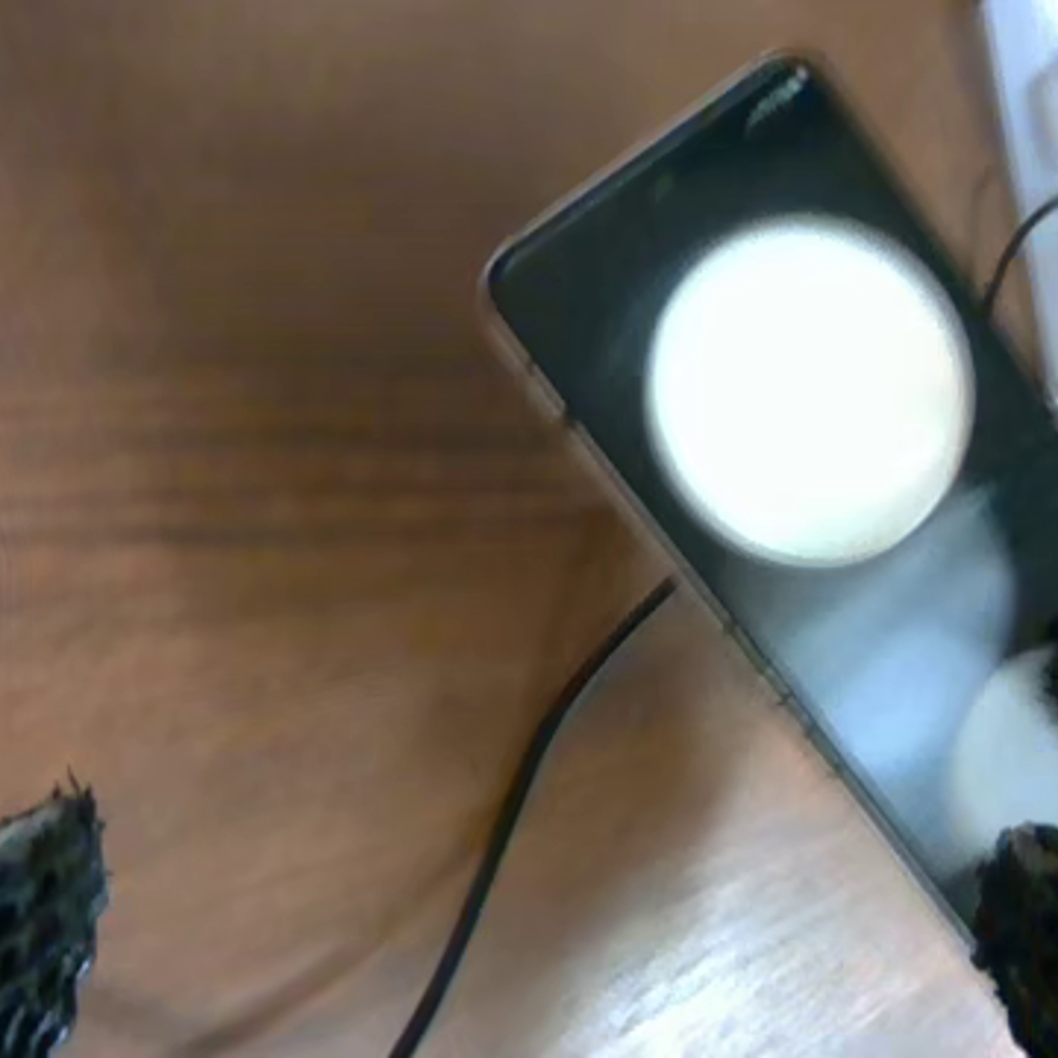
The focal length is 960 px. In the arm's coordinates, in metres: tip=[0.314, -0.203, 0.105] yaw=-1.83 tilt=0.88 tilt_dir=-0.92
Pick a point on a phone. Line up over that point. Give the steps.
Phone: at (886, 636)
Going straight down, the gripper lands at: (199, 792)
Error right in the picture ≈ 0.077 m
Error up in the picture ≈ 0.029 m
Picture right, in the arm's axes = (cos(yaw), sin(yaw)) = (cos(-1.83), sin(-1.83)) = (-0.256, -0.967)
Picture up, in the arm's axes = (-sin(yaw), cos(yaw)) = (0.967, -0.256)
Move = error right × picture right + error up × picture up = 0.077 × (-0.256, -0.967) + 0.029 × (0.967, -0.256) = (0.008, -0.082) m
Target = tip + move = (0.314, -0.203) + (0.008, -0.082) = (0.322, -0.285) m
Distance to move = √(0.008² + (-0.082)²) = 0.082 m
Lined up to begin with (within 0.02 m)? 0.082 ≥ 0.02, so no
